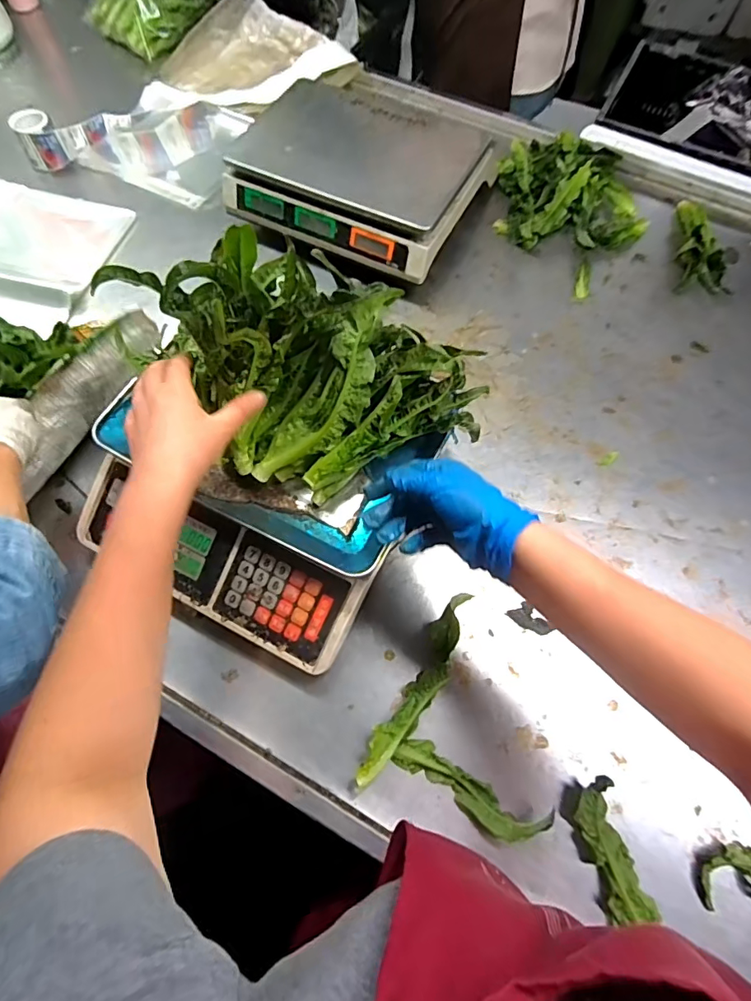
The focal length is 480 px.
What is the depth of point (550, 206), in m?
0.752
